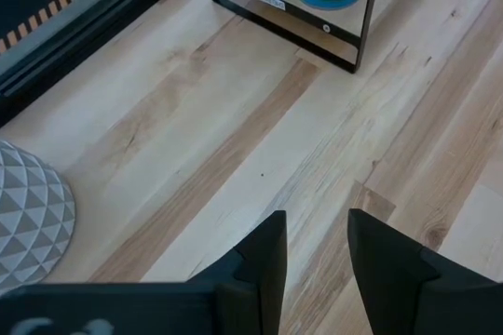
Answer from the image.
How far off are the gripper fingertips from the patterned pot at pixel (30, 196)? No need to be exact. Tell me briefly.
22 cm in a straight line.
